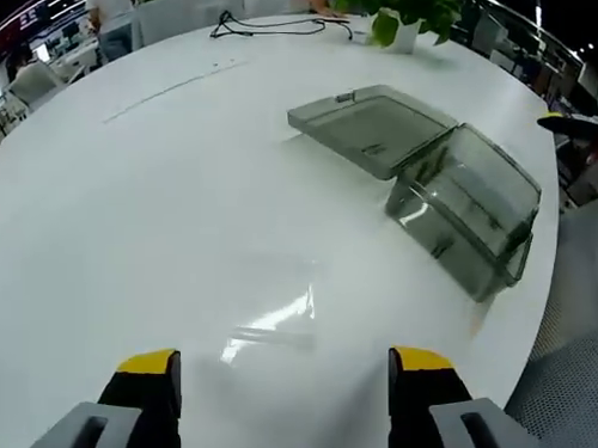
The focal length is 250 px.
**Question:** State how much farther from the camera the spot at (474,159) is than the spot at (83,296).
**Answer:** Depth difference is 9.5 centimeters.

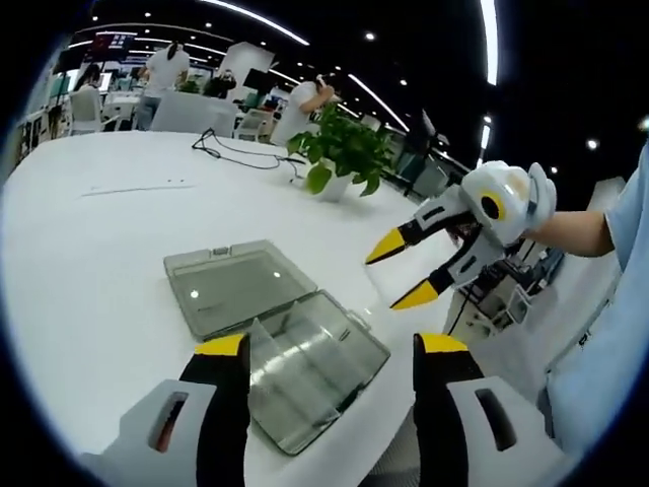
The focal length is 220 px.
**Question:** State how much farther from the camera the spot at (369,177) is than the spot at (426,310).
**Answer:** Depth difference is 21.9 centimeters.

